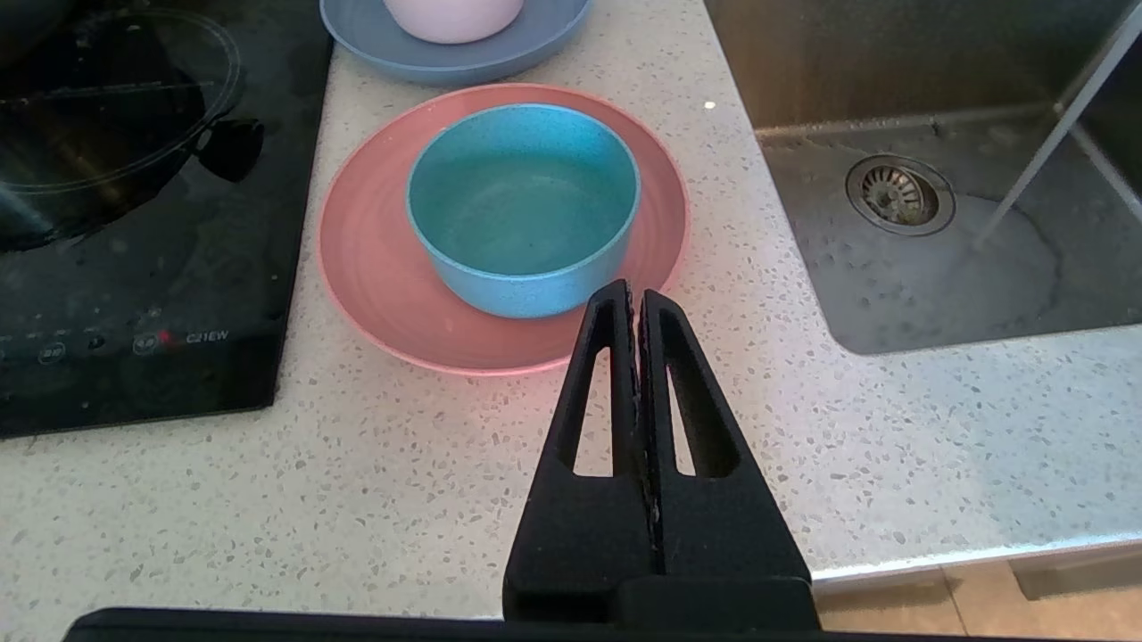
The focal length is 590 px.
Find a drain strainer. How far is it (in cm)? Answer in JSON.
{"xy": [897, 190], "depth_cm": 61.9}
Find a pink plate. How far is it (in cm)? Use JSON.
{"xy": [398, 304], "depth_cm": 27.9}
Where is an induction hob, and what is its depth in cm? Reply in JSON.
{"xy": [164, 94], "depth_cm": 39.8}
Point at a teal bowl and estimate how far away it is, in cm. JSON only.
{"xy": [521, 203], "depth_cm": 31.4}
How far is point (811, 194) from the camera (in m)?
0.616
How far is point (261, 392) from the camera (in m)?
0.284
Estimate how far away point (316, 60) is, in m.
0.408
